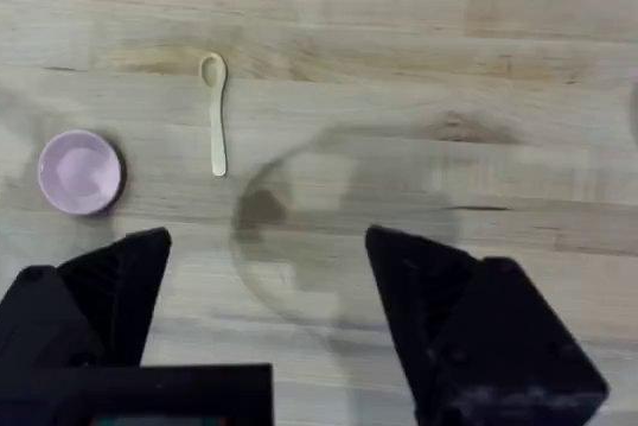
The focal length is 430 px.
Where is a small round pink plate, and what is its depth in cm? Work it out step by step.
Pixel: (81, 165)
Endpoints: (38, 172), (121, 172)
Size in pixels = 121 - 38 = 83 px
Actual size ≈ 8.0 cm
Distance from the camera = focal length * actual size / size in pixels = 430 * 8.0 / 83 = 41.4 cm
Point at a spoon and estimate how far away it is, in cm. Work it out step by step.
Pixel: (212, 71)
Endpoints: (213, 53), (213, 175)
Size in pixels = 175 - 53 = 122 px
Actual size ≈ 10.9 cm
Distance from the camera = focal length * actual size / size in pixels = 430 * 10.9 / 122 = 38.4 cm
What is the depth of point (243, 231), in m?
0.406
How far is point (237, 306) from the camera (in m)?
0.412
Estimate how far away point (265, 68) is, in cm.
39.3
